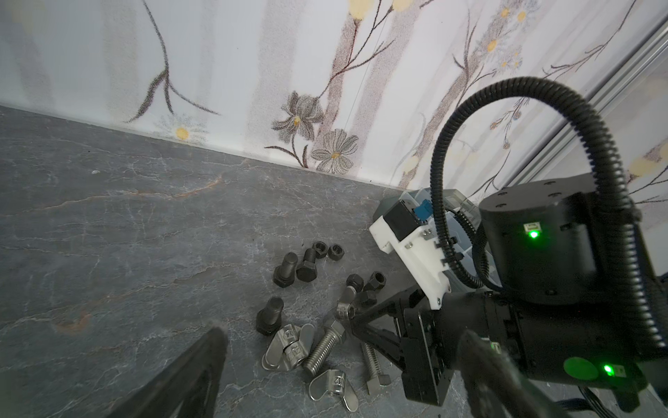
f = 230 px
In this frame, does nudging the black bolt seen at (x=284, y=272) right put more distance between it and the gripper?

no

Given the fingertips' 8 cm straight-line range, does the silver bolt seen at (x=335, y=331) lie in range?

no

